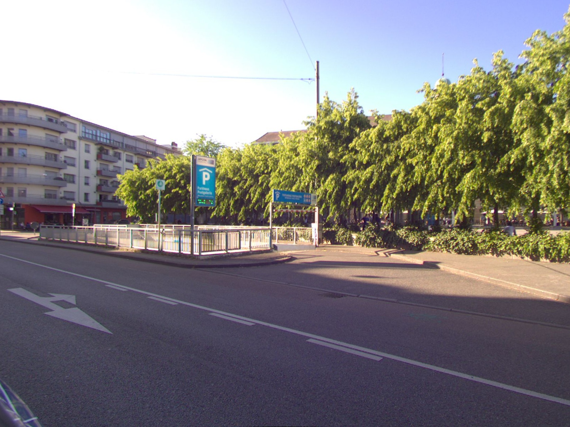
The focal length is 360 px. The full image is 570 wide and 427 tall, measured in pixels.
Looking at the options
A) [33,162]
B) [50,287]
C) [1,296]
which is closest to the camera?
[1,296]

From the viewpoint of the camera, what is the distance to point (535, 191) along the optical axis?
11.4 metres

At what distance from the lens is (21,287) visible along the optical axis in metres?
7.90

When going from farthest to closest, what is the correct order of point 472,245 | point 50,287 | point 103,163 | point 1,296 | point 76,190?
1. point 103,163
2. point 76,190
3. point 472,245
4. point 50,287
5. point 1,296

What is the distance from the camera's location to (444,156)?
14.2 metres

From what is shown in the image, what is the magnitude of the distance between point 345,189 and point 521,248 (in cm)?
897

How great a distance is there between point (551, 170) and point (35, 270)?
52.6 ft

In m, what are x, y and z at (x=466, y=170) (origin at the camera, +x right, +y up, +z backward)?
(7.29, 1.68, -14.27)

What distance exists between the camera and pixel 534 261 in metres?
12.2

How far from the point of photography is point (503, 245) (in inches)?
516

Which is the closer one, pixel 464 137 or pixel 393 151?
pixel 464 137

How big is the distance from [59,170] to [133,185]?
30165mm

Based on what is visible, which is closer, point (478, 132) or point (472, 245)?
point (478, 132)

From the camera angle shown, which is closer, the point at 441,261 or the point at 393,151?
the point at 441,261

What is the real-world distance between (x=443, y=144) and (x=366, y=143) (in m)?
4.23

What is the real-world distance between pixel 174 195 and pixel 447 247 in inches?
1004

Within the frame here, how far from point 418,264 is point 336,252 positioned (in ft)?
21.1

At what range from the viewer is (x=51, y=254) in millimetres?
16913

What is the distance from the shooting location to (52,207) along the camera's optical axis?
55.4m

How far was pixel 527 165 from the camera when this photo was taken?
1201cm

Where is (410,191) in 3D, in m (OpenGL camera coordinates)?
(5.80, 1.00, -16.36)

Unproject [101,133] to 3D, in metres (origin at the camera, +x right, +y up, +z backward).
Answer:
(-33.67, 14.20, -65.13)

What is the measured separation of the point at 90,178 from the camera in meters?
63.0
